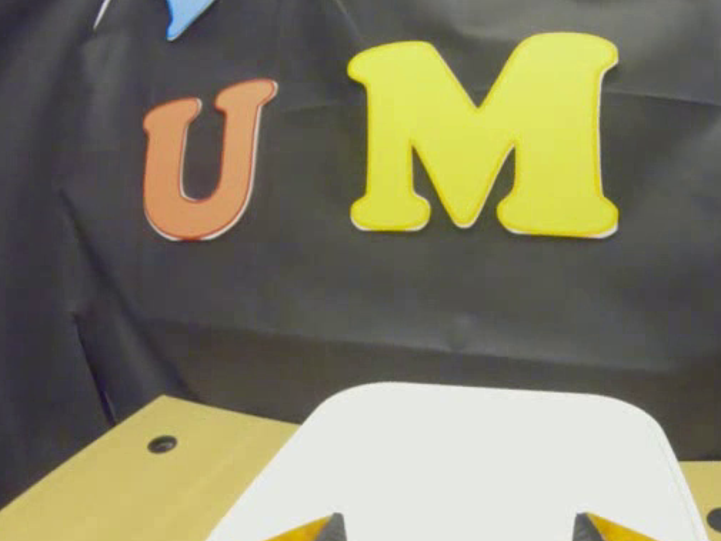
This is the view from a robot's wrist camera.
Between the point at (x=717, y=366) and the point at (x=241, y=406), the object deeper in the scene is the point at (x=241, y=406).
Between the point at (x=129, y=460) and the point at (x=711, y=241), the object deeper in the scene is the point at (x=129, y=460).
Between the point at (x=703, y=129) and the point at (x=610, y=393), the object deeper in the scene is the point at (x=610, y=393).
